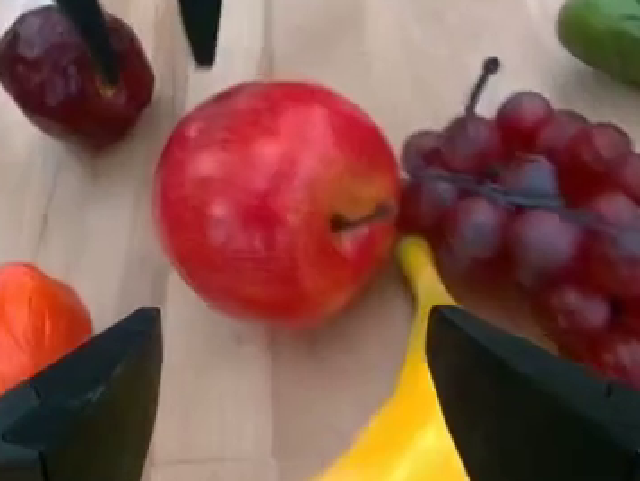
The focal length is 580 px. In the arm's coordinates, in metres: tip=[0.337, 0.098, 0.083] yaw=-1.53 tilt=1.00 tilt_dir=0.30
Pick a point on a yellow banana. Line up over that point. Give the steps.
Yellow banana: pixel (380, 478)
Spot straight below the gripper: (364, 422)
Gap right in the picture ≈ 0.003 m
Gap up in the picture ≈ -0.015 m
Picture right, in the arm's axes = (cos(yaw), sin(yaw)) = (cos(-1.53), sin(-1.53)) = (0.041, -0.999)
Picture up, in the arm's axes = (-sin(yaw), cos(yaw)) = (0.999, 0.041)
Move = gap right × picture right + gap up × picture up = 0.003 × (0.041, -0.999) + (-0.015) × (0.999, 0.041) = (-0.015, -0.004) m
New position = tip + move = (0.337, 0.098) + (-0.015, -0.004) = (0.322, 0.094) m
Distance to move = √((-0.015)² + (-0.004)²) = 0.016 m
Lined up before moving (within 0.02 m)? 0.016 < 0.02, so yes
